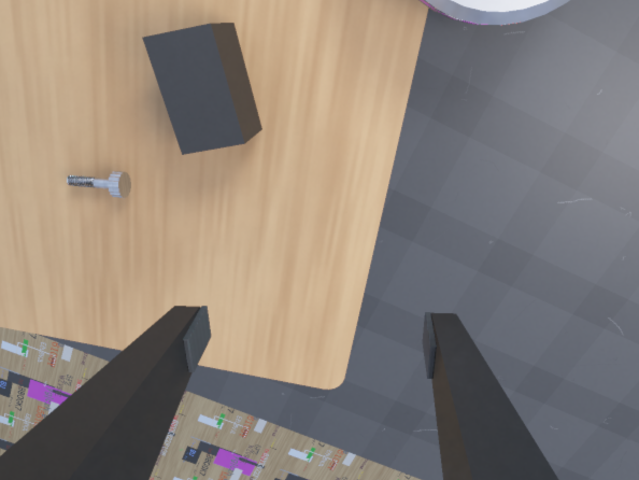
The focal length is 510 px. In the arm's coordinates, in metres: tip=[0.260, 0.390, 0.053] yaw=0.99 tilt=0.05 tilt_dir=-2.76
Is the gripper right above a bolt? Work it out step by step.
Bolt: at (114, 183)
Spot straight below the gripper: (346, 213)
Gap right in the picture ≈ -0.101 m
Gap up in the picture ≈ 0.014 m
Picture right, in the arm's axes = (cos(yaw), sin(yaw)) = (cos(0.99), sin(0.99)) = (0.549, 0.836)
Picture up, in the arm's axes = (-sin(yaw), cos(yaw)) = (-0.836, 0.549)
Move = gap right * picture right + gap up * picture up = -0.101 * (0.549, 0.836) + 0.014 * (-0.836, 0.549) = (-0.067, -0.077) m
Goal = tip + move = (0.260, 0.390) + (-0.067, -0.077) = (0.193, 0.313) m
Distance to move = sqrt((-0.067)^2 + (-0.077)^2) = 0.102 m
Lined up (within 0.02 m)? 0.102 >= 0.02, so no
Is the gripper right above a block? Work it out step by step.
Block: at (204, 86)
Spot straight below the gripper: (346, 213)
Gap right in the picture ≈ -0.050 m
Gap up in the picture ≈ 0.058 m
Picture right, in the arm's axes = (cos(yaw), sin(yaw)) = (cos(0.99), sin(0.99)) = (0.549, 0.836)
Picture up, in the arm's axes = (-sin(yaw), cos(yaw)) = (-0.836, 0.549)
Move = gap right * picture right + gap up * picture up = -0.050 * (0.549, 0.836) + 0.058 * (-0.836, 0.549) = (-0.076, -0.010) m
Goal = tip + move = (0.260, 0.390) + (-0.076, -0.010) = (0.184, 0.380) m
Distance to move = sqrt((-0.076)^2 + (-0.010)^2) = 0.077 m
Lined up (within 0.02 m)? 0.077 >= 0.02, so no
